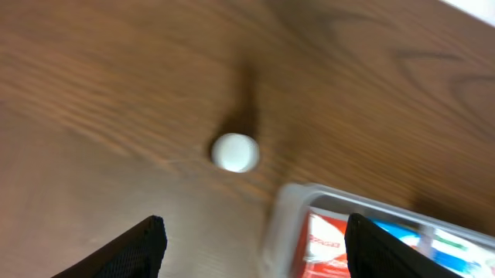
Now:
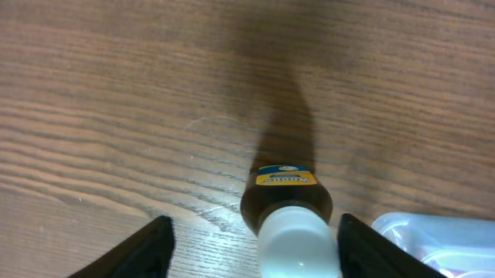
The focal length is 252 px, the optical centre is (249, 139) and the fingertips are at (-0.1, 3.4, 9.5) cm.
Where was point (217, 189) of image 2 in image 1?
[186, 147]
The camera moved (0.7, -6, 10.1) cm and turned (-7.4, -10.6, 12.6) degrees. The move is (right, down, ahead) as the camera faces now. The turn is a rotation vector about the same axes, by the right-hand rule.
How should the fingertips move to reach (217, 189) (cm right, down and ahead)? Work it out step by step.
Same point in image 1: (186, 147)
Lens distortion: small
Without the rotation = (186, 147) rotated by (7.4, 10.6, -12.6) degrees = (233, 123)
Disparity in y = 123 - 189 = -66 px
Pixels from centre = 123 - 139 = -16 px
Depth = (focal length · move down - pixels from centre · move ahead) / disparity = (252 · (-6) - (-16) · 10.1) / (-66) = (-1512 - (-161.6)) / (-66) = -1350.4 / (-66) = 20.5 cm
Right of the camera = (x - centre x) · depth / focal length = (217 - 249) · 20.5 / 252 = -2.6 cm
Down from the camera = (y - centre y) · depth / focal length = (189 - 139) · 20.5 / 252 = 4.1 cm
Offset = (right, down, depth) - fingertips = (-2.6, 4.1, 20.5) - (-0.1, 3.4, 9.5) = (-2.5, 0.7, 11.0) cm
Between the fingers? no
